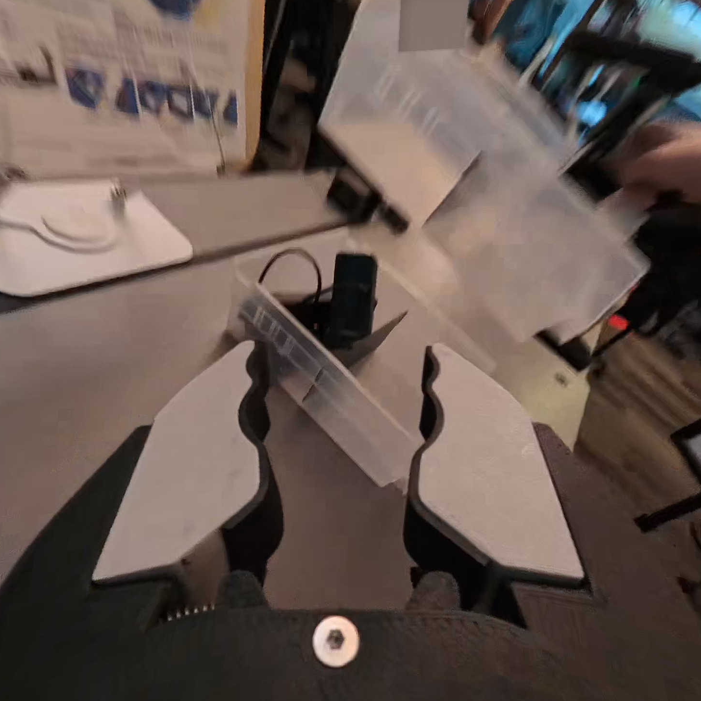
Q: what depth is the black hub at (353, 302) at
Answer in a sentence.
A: The distance from the camera to the black hub at (353, 302) is 0.477 m.
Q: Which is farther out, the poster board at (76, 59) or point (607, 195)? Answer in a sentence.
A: Of the two, the poster board at (76, 59) and point (607, 195), the farther is point (607, 195).
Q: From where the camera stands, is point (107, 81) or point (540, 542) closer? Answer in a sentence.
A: Measured from the camera, the closer of point (107, 81) and point (540, 542) is point (540, 542).
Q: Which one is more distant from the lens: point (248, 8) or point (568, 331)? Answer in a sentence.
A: Looking at point (248, 8) and point (568, 331), the one further back is point (248, 8).
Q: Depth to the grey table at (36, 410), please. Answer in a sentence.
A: From the lens, the grey table at (36, 410) is about 0.321 m away.
